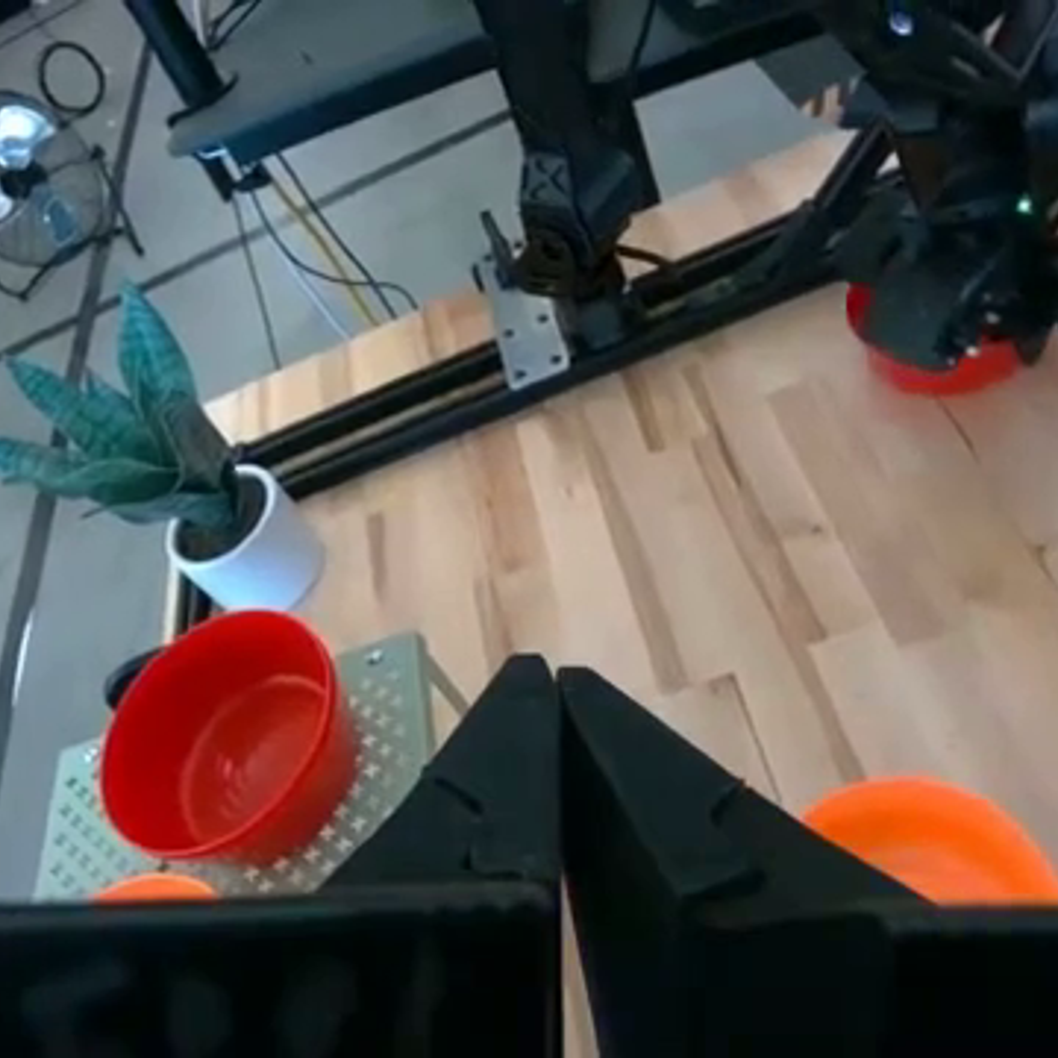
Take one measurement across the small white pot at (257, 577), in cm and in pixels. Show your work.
Real span ≈ 9.1 cm
Opposite edges: (204, 590), (298, 509)
Apparent span = √((298 - 204)² + (590 - 509)²) = 124 px
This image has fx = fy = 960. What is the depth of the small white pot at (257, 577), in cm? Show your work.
Distance from the camera = focal length × real span / apparent span = 960 × 9.1 / 124 = 70.5 cm
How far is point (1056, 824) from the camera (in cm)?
44.3
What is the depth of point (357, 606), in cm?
70.8
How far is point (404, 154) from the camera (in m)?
3.229
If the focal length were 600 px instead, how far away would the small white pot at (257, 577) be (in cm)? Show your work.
Distance from the camera = focal length × real span / apparent span = 600 × 9.1 / 124 = 44.0 cm
